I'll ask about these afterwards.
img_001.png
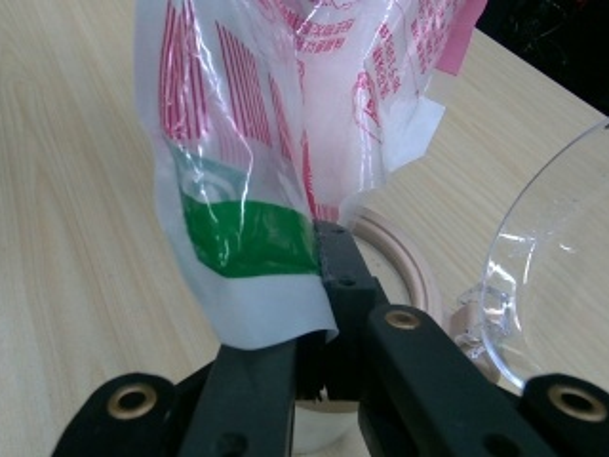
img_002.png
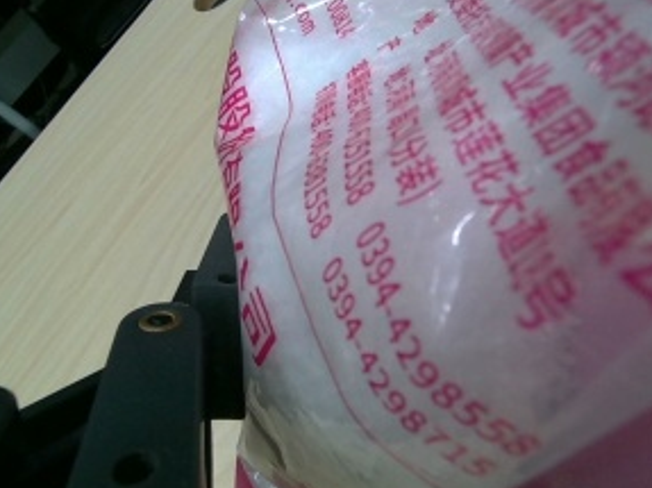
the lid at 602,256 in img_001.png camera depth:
32.3cm
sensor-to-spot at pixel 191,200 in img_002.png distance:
29.0cm
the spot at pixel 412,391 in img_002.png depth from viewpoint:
6.2cm
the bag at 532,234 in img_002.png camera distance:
5.7cm
